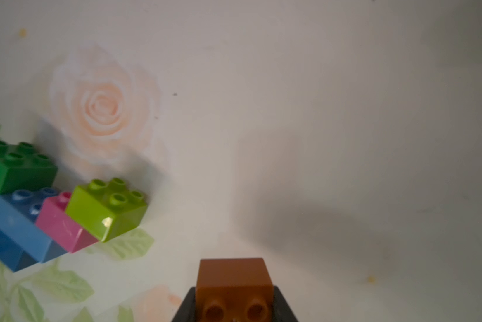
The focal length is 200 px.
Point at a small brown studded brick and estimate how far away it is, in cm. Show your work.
Pixel: (233, 281)
Edges: (195, 303), (272, 303)
Size in the image = 272 - 195 = 77 px
True size ≈ 3.0 cm
Depth = focal length · true size / size in the image = 200 · 3.0 / 77 = 7.8 cm
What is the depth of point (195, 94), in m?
0.142
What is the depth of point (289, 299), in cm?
14.2
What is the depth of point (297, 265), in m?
0.139
